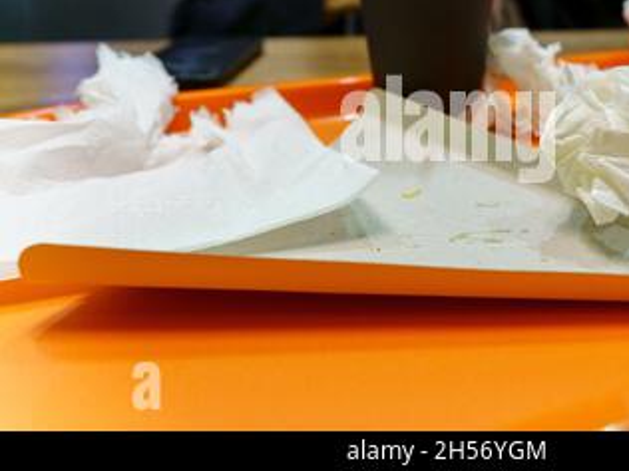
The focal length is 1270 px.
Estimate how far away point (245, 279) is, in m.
0.58
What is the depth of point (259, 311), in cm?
59.8
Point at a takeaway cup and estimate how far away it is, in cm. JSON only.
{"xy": [428, 20], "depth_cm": 79.1}
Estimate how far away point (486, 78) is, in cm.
85.3
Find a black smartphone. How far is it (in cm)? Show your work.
Location: (208, 60)
Edges: (166, 66), (259, 52)
Span in the image = √((259 - 166)² + (66 - 52)²) = 94 px
Real span ≈ 7.3 cm
Distance from the camera = focal length · real span / span in the image = 1270 · 7.3 / 94 = 98.6 cm
